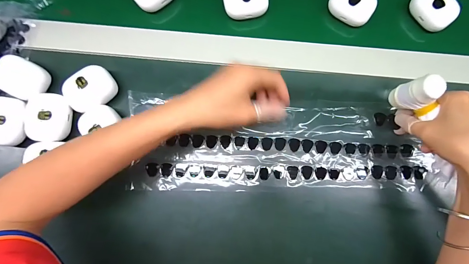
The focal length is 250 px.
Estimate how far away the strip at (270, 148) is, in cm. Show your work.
Edge pixels: (133, 170), (450, 172)
Actual size: about 41.6 cm
Apparent size = sqrt((450 - 133)^2 + (172 - 170)^2) = 317 px
Distance from the camera = focal length * actual size / apparent size = 250 * 41.6 / 317 = 32.8 cm
